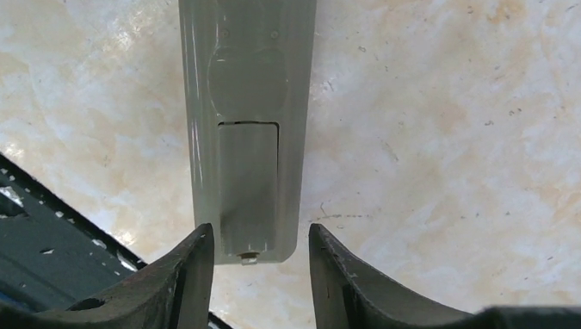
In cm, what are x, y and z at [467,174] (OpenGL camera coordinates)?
(9.2, -0.5, -19.8)

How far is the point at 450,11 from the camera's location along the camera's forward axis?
159 mm

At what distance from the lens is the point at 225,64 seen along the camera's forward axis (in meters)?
0.134

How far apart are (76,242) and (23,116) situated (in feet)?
0.218

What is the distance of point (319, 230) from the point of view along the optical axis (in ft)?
0.433

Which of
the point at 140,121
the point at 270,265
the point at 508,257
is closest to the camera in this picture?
the point at 140,121

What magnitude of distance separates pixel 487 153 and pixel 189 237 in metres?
0.156

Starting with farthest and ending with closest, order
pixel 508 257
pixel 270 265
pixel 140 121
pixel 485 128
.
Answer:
pixel 508 257 → pixel 270 265 → pixel 485 128 → pixel 140 121

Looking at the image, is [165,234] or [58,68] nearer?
[58,68]

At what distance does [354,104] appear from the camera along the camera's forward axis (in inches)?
6.76

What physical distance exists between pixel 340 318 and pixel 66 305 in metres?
0.180

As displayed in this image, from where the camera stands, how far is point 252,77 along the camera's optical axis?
138 millimetres

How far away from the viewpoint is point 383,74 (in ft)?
0.549

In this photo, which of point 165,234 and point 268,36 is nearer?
point 268,36

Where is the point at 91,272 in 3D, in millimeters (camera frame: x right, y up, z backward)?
(-106, -57, -190)

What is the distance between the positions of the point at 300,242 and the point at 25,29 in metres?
0.157

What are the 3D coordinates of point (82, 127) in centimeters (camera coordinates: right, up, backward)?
(-9.1, 1.6, -15.8)

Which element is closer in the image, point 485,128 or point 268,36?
point 268,36

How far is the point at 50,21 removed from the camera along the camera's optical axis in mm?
138

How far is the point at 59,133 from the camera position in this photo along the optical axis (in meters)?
0.158

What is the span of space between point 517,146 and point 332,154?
96mm

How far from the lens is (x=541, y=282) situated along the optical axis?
24.4 cm

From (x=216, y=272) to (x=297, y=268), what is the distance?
0.046 m
